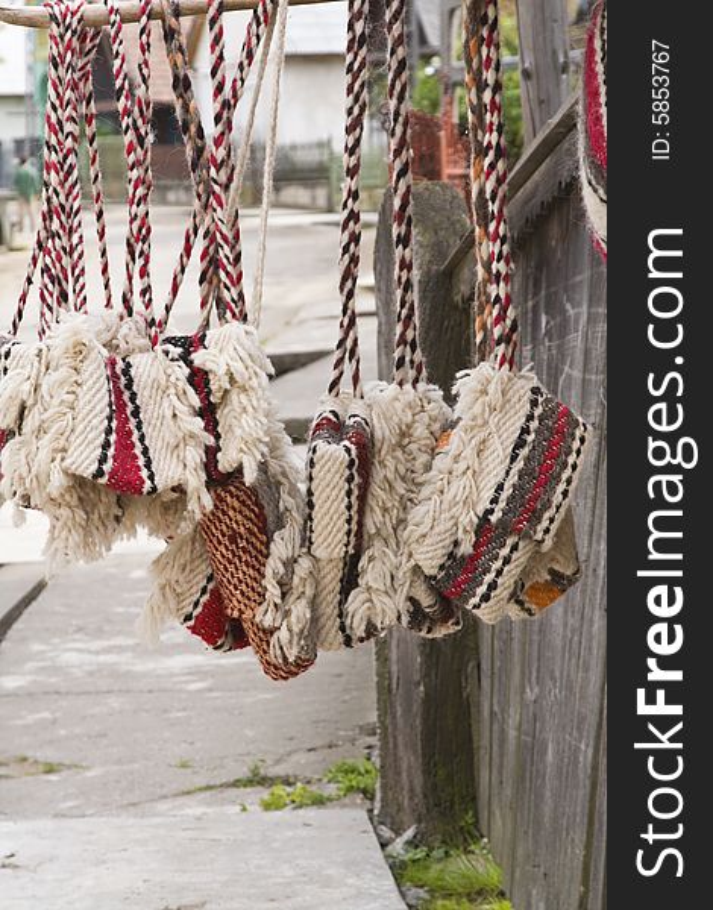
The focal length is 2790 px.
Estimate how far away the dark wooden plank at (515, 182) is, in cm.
343.4
